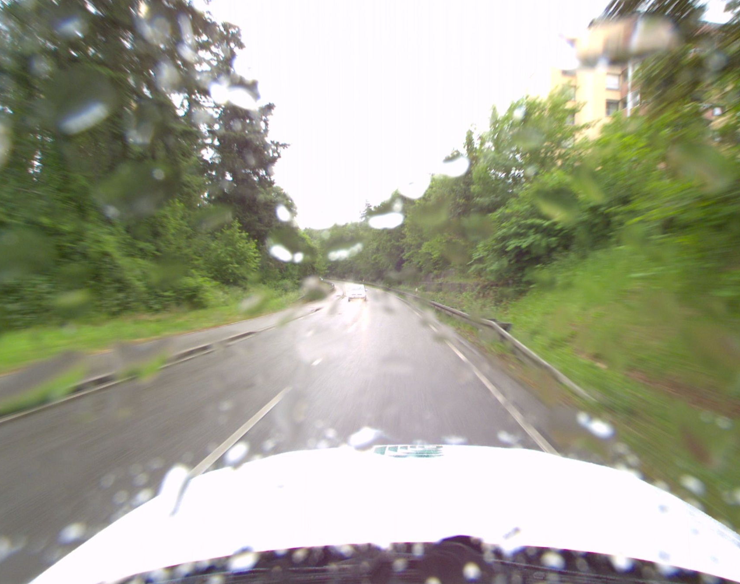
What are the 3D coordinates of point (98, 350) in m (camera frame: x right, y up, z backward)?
(-5.86, -1.24, -9.80)

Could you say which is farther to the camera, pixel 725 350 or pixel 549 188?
pixel 549 188

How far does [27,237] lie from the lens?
54.0ft

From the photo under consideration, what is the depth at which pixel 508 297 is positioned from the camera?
15861 mm

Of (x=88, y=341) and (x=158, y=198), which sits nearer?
(x=88, y=341)

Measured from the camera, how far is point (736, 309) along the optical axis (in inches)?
220

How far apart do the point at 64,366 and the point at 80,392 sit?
5.98 ft

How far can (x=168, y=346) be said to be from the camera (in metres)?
11.2

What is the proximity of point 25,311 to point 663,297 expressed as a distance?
59.0 ft

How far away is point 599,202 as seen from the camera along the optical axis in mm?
12491

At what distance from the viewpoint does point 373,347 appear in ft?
36.3

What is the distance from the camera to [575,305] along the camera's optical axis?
33.9 feet

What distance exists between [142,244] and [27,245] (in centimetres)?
638

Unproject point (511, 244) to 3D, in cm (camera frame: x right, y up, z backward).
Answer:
(533, 178, -1548)

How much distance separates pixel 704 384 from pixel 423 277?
4161cm

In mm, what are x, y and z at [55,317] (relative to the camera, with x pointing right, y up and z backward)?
(-10661, -843, -15495)

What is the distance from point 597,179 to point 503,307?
17.6ft

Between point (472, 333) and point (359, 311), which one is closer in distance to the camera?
point (472, 333)

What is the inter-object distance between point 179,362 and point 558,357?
25.6 feet

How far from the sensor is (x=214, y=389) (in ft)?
22.6

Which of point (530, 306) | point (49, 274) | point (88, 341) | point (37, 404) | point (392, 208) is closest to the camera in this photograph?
point (37, 404)

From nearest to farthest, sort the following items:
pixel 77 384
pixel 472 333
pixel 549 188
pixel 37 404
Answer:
1. pixel 37 404
2. pixel 77 384
3. pixel 472 333
4. pixel 549 188

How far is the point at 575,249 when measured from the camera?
43.6 ft
